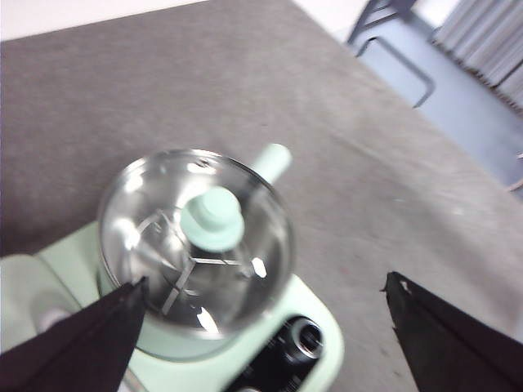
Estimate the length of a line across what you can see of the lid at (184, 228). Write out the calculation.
Physical size ≈ 15.7 cm
Opposite edges: (119, 175), (274, 300)
Size in pixels = √((274 − 119)² + (300 − 175)²) = 199 px
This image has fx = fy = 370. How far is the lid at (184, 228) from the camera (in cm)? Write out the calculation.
Distance from the camera = focal length × physical size ÷ size in pixels = 370 × 15.7 ÷ 199 = 29.2 cm
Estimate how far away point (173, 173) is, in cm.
31.7
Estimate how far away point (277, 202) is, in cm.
33.6
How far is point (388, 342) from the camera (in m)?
0.471
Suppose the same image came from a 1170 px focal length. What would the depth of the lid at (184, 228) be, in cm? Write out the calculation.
Distance from the camera = focal length × physical size ÷ size in pixels = 1170 × 15.7 ÷ 199 = 92.3 cm
